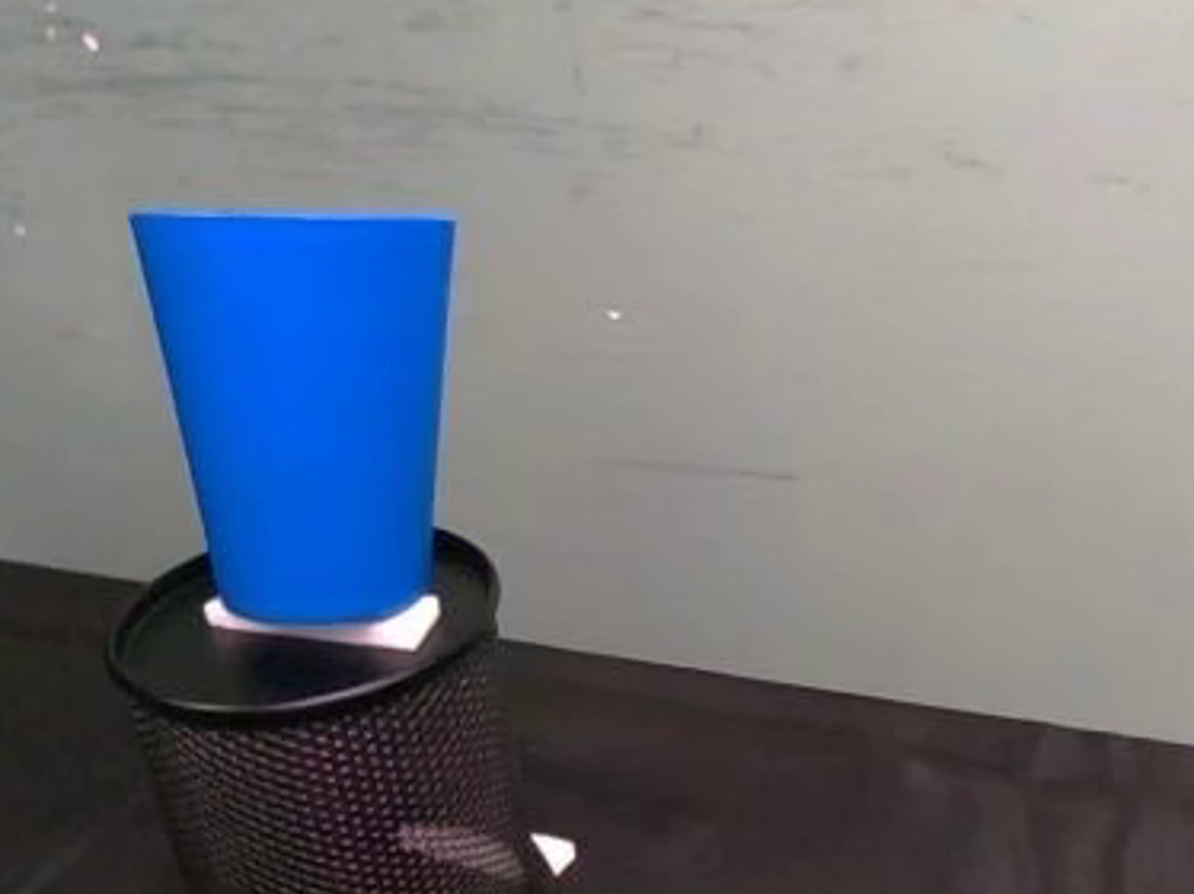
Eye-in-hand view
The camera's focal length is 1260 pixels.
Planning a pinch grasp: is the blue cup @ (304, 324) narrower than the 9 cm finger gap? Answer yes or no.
Yes
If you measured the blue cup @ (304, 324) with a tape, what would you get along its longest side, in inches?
~3.1 in
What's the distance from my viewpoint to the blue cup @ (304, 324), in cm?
~23.2 cm
